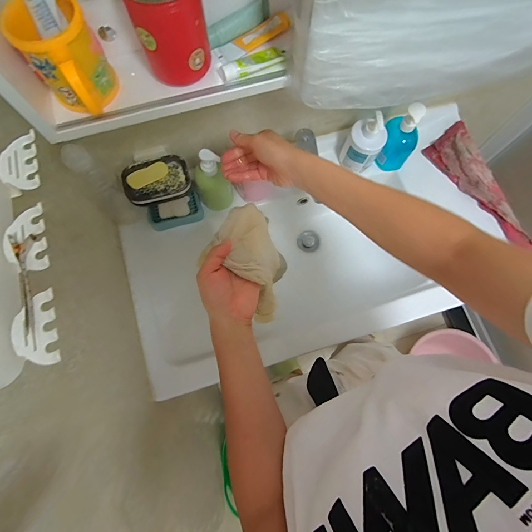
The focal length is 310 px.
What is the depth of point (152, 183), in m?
0.625
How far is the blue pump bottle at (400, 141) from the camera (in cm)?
69.7
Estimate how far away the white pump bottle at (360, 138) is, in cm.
69.5
